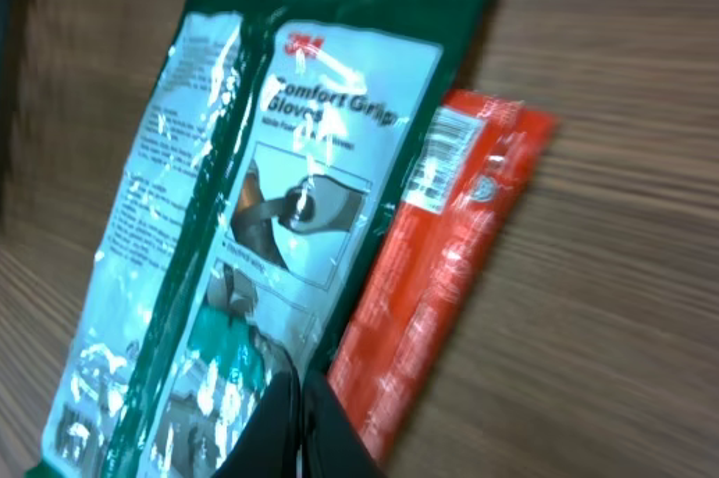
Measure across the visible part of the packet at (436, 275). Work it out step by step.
True size ≈ 2.9 cm
Opposite edges: (381, 250), (467, 290)
Size in pixels = √((467 - 381)² + (290 - 250)²) = 95 px
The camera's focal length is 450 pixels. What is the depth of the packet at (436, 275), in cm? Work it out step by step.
Distance from the camera = focal length · true size / size in pixels = 450 · 2.9 / 95 = 13.7 cm
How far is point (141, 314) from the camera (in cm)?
19.7
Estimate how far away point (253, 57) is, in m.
0.175
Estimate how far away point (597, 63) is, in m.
0.130
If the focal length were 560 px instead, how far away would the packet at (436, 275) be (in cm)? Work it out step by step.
Distance from the camera = focal length · true size / size in pixels = 560 · 2.9 / 95 = 17.1 cm
